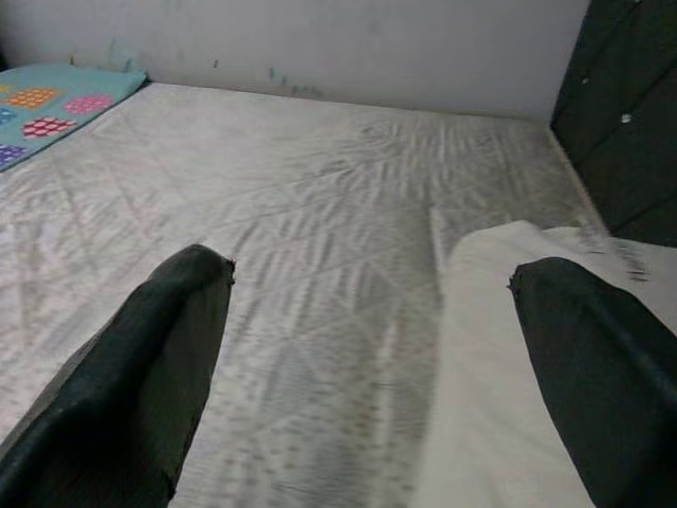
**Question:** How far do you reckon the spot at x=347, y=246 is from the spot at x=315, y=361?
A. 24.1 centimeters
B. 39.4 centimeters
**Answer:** A

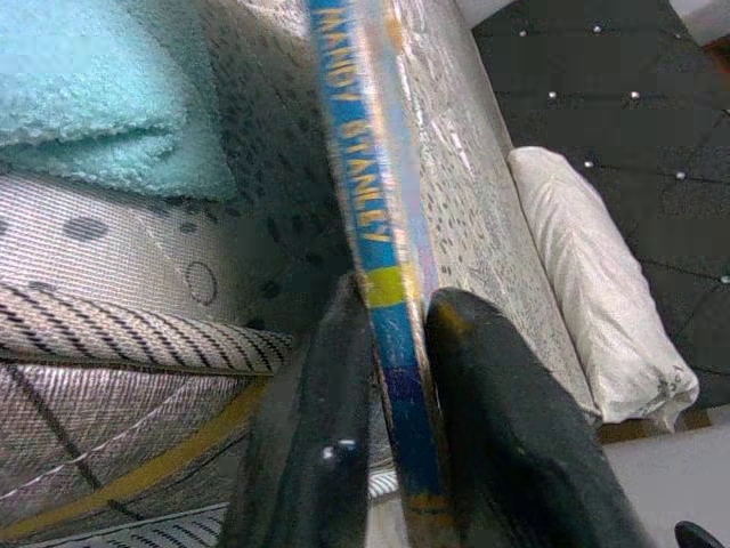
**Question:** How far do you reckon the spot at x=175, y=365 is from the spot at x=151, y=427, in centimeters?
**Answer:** 1.6 centimeters.

